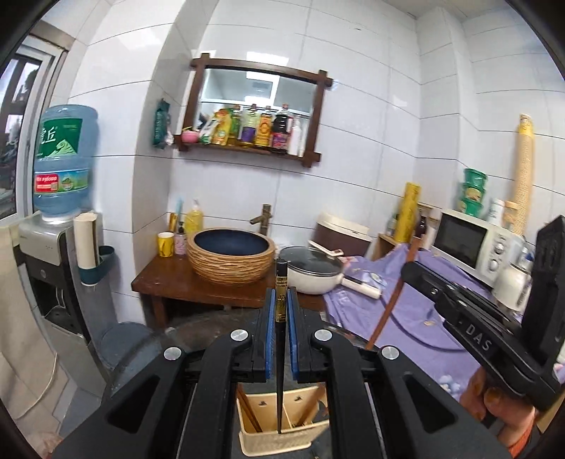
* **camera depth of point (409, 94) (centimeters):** 104.7
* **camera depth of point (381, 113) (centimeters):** 107.8
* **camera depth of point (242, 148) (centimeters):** 95.7
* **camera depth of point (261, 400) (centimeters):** 26.1
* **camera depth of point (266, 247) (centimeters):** 99.3
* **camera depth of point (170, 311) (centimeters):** 80.7
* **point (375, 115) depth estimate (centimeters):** 107.6
